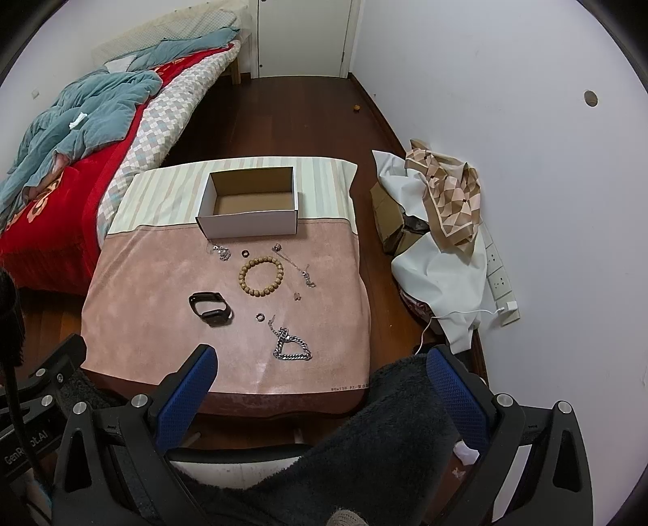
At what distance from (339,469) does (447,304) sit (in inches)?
24.23

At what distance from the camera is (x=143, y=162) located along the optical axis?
1.798 feet

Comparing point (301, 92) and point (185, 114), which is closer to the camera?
point (185, 114)

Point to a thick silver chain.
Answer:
(290, 346)

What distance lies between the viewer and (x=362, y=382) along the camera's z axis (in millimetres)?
369

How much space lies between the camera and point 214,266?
431 mm

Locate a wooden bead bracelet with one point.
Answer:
(261, 273)

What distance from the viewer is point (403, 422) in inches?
10.79

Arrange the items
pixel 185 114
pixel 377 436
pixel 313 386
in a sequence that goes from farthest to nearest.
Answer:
pixel 185 114 → pixel 313 386 → pixel 377 436

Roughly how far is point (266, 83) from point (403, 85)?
1366 millimetres

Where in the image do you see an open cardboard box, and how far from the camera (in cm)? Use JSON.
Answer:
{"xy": [249, 227], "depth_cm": 44.4}

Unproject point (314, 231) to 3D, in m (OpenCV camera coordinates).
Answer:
(-0.016, -0.085, 0.485)

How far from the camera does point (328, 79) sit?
187.5 centimetres

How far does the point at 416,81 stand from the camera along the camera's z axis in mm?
944

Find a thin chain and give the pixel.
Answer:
(303, 272)

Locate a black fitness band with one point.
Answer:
(212,308)

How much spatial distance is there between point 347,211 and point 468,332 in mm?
619

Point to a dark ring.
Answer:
(244, 254)

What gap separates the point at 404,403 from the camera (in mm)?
291

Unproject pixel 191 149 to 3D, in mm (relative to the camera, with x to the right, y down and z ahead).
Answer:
(-801, -765, 1231)

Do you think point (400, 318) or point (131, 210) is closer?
point (131, 210)

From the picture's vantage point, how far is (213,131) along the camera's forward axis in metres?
1.33

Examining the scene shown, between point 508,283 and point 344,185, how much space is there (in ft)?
1.99
